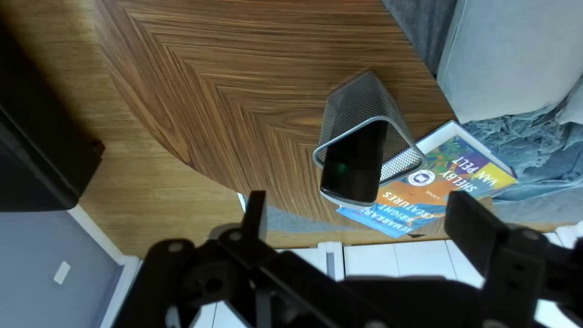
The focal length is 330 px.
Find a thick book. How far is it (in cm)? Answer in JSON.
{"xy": [462, 167], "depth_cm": 46.8}
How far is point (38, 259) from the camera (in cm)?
198.2
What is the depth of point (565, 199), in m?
1.308
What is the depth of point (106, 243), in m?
2.516
